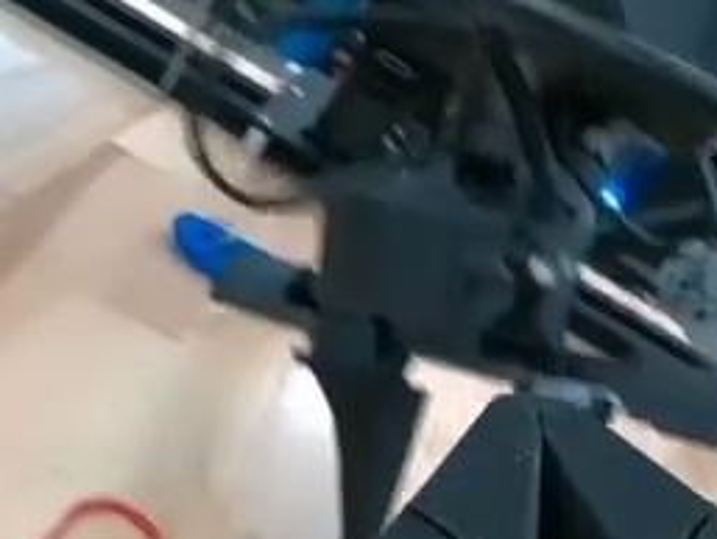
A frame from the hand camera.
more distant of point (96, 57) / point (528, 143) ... Point (96, 57)
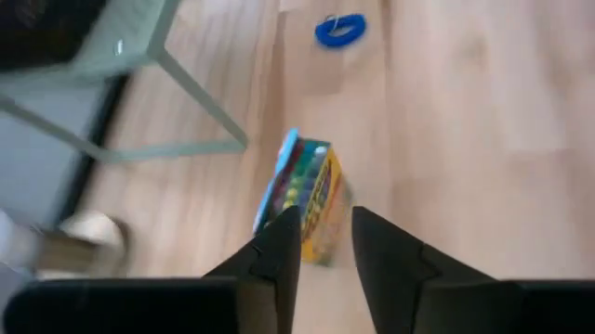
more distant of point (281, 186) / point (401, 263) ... Point (281, 186)
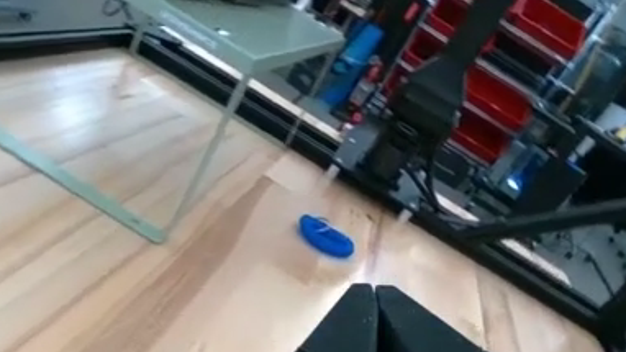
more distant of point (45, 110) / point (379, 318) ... Point (45, 110)
